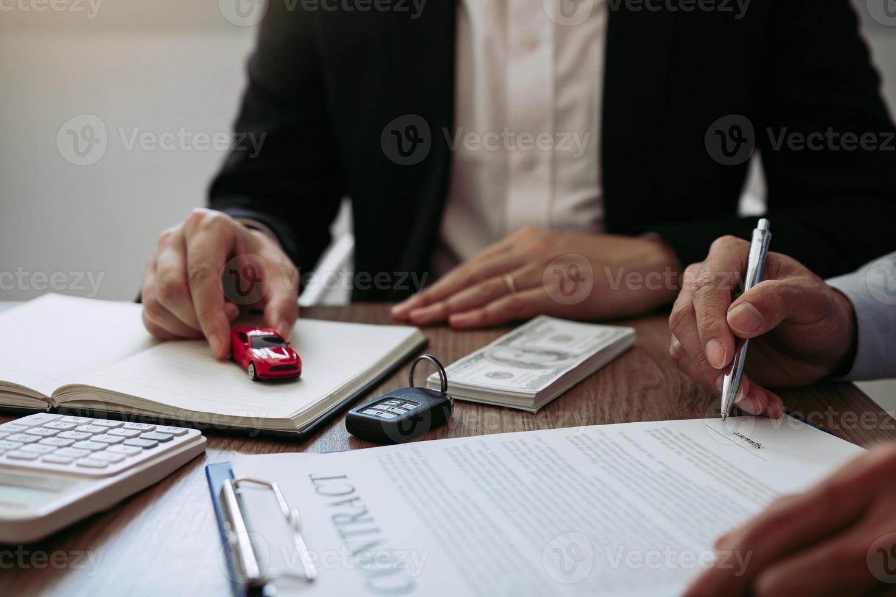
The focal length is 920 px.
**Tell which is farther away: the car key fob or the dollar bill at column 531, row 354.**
The dollar bill is farther.

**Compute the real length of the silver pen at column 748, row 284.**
11.9cm or so.

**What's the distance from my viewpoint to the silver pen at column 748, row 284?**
It's roughly 53.4cm from the lens.

